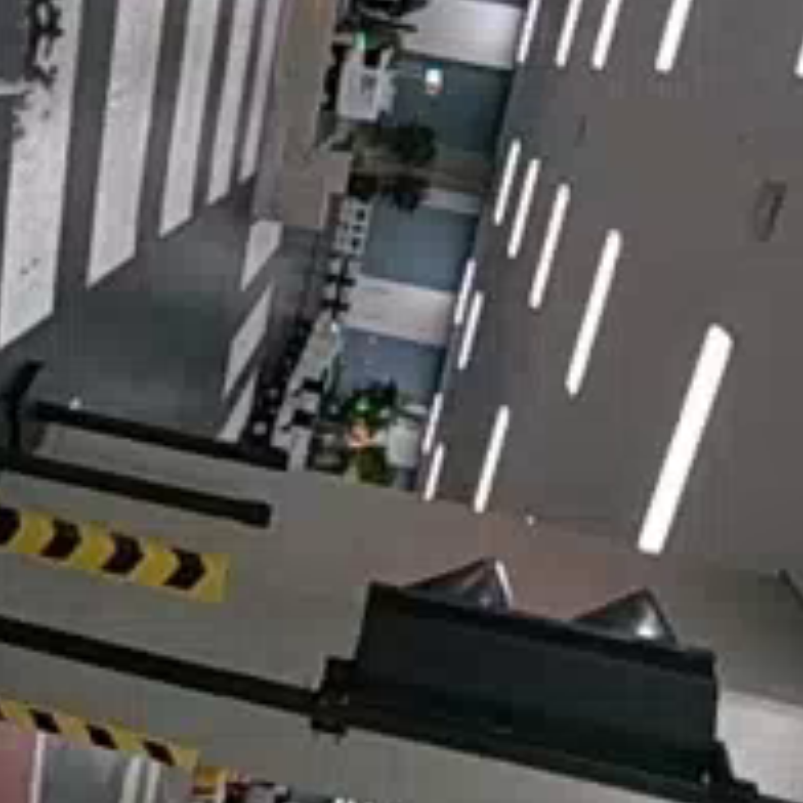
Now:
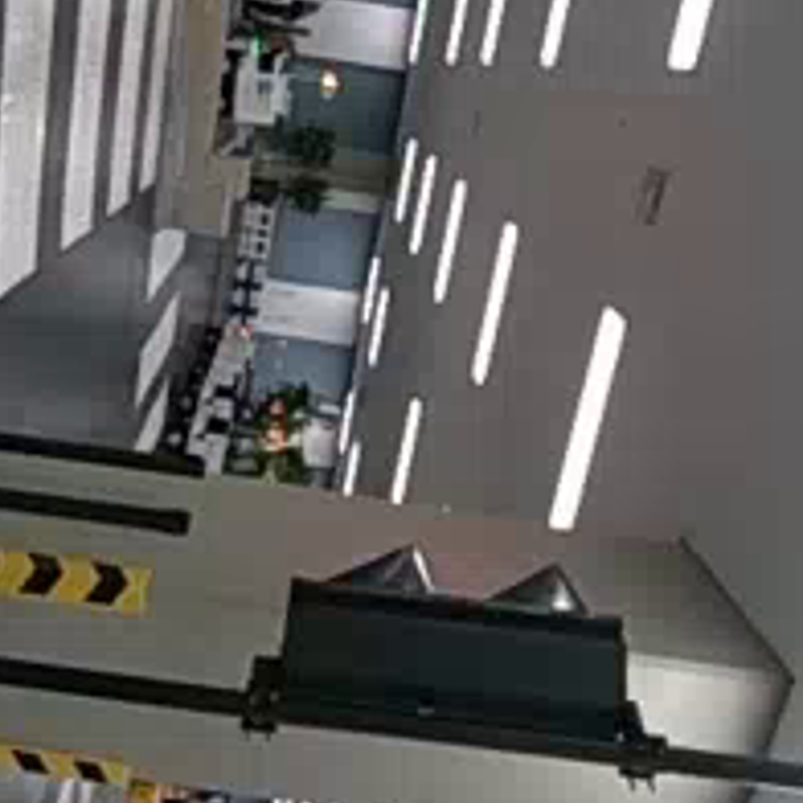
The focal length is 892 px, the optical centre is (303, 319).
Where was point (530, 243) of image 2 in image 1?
[633, 254]
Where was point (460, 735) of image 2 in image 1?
[535, 758]
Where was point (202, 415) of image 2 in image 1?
[288, 408]
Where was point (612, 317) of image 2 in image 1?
[718, 336]
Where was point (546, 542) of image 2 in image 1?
[635, 565]
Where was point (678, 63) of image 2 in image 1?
out of view
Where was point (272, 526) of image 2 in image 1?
[352, 525]
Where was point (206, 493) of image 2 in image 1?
[288, 487]
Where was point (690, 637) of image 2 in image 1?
[787, 678]
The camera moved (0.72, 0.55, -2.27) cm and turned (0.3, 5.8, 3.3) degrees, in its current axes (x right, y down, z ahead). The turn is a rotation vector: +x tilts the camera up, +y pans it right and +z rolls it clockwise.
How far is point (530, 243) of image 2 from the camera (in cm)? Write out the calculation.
In image 1: (633, 254)
Lens distortion: small
Corrected for the turn = (633, 254) rotated by (-0.3, -5.8, -3.3) degrees = (530, 245)
Parallax in y = 245 - 243 = 2 px, too small to triangulate
Depth by eye ≈ 611.2 cm
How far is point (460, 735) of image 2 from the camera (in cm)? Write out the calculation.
In image 1: (535, 758)
Lens distortion: small
Corrected for the turn = (535, 758) rotated by (-0.3, -5.8, -3.3) degrees = (466, 743)
Parallax in y = 743 - 735 = 8 px, too small to triangulate
Depth by eye ≈ 175.6 cm
